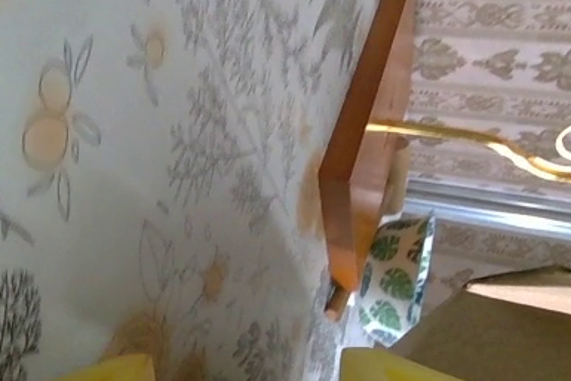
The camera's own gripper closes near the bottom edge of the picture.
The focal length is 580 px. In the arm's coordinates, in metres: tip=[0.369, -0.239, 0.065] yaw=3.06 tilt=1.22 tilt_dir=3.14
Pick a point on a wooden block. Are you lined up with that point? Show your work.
Wooden block: at (355, 168)
Spot straight below the gripper: (13, 321)
Gap right in the image ≈ 0.230 m
Gap up in the image ≈ -0.052 m, after correcting for the viewing angle (in raw pixels, the point is above the landing spot)
Image right, in the arm's axes = (cos(yaw), sin(yaw)) = (cos(3.06), sin(3.06)) = (-0.997, 0.082)
Image up, in the arm's axes = (-sin(yaw), cos(yaw)) = (-0.082, -0.997)
Move = gap right · image right + gap up · image up = 0.230 · (-0.997, 0.082) + (-0.052) · (-0.082, -0.997) = (-0.225, 0.071) m
Target = tip + move = (0.369, -0.239) + (-0.225, 0.071) = (0.144, -0.168) m
Distance to move = √((-0.225)² + 0.071²) = 0.236 m
Lined up (within 0.02 m)? 0.236 ≥ 0.02, so no
